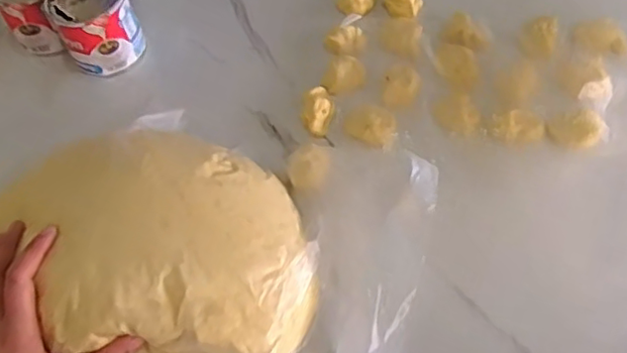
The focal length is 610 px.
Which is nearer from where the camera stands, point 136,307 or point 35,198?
point 136,307

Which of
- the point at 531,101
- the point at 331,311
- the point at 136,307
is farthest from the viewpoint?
the point at 531,101

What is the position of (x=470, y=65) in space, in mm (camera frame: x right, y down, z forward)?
(146, -104, 568)

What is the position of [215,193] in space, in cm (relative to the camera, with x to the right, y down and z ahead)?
(-7.4, 1.2, 46.7)

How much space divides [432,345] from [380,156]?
0.148 metres

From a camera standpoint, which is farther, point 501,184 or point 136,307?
point 501,184

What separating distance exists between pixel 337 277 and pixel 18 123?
12.56 inches

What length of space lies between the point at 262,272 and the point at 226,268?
0.085 ft

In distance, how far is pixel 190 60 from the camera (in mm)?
603

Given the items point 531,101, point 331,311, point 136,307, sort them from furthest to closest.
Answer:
point 531,101
point 331,311
point 136,307

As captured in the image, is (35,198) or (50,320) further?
(35,198)

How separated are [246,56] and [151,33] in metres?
0.105

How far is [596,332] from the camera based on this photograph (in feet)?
1.491

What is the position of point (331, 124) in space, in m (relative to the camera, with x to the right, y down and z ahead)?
(0.016, -0.048, 0.550)

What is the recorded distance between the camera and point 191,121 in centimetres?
56.1

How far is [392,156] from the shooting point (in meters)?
0.500

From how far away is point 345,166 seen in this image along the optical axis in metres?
0.512

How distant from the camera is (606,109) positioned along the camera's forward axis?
0.540 metres

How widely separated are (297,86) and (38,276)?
0.911 feet

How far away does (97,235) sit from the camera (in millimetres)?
444

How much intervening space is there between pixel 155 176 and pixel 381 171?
0.177m

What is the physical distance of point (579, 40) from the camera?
569 mm

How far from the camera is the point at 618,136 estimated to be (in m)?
0.515
